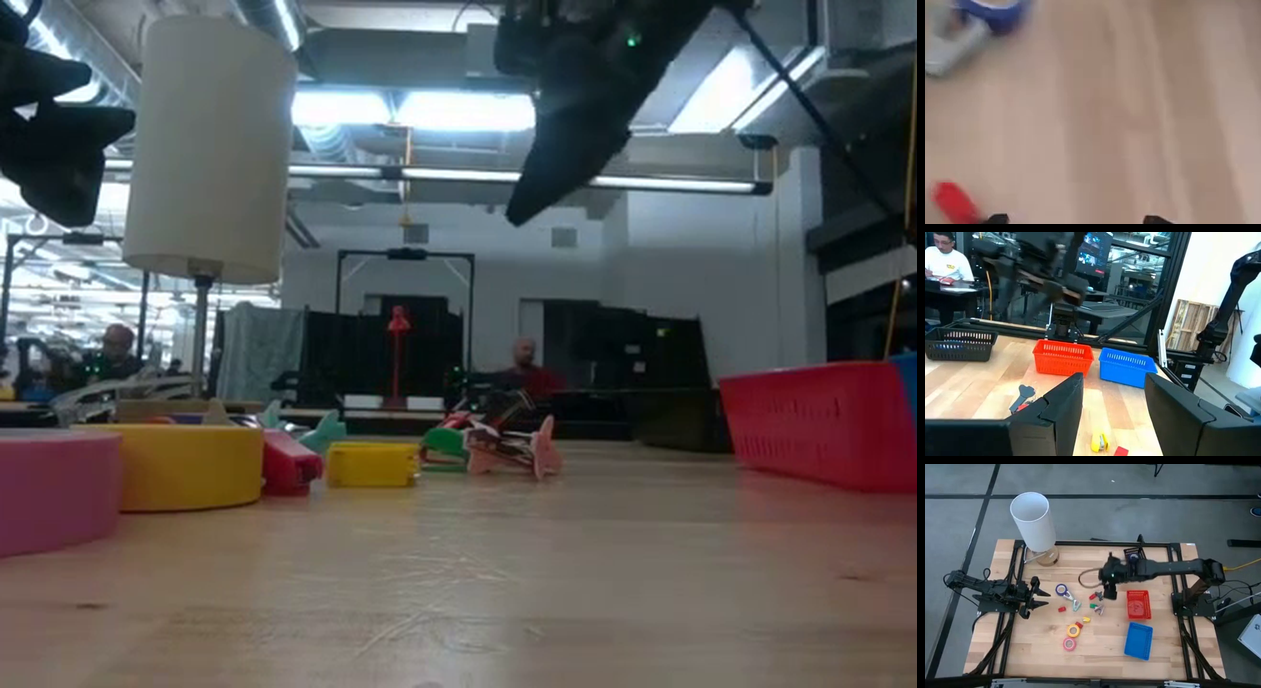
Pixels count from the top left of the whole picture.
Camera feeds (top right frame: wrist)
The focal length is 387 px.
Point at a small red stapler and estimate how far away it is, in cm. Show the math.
Position in the image: (954, 205)
Opposite edges: (943, 215), (968, 195)
Size in the image = √((968 − 943)² + (215 − 195)²) = 32 px
True size ≈ 2.0 cm
Distance = focal length × true size ÷ size in the image = 387 × 2.0 ÷ 32 = 24.2 cm
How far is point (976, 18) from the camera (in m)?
0.28
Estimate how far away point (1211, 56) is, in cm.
34.7
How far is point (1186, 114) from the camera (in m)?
0.33
